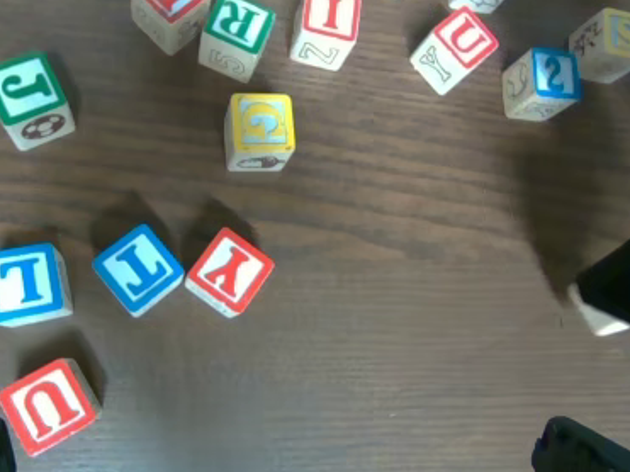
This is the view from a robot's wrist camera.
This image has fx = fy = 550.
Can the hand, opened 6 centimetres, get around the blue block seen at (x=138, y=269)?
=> Yep.
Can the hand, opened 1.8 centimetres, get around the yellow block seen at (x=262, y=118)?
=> Nope.
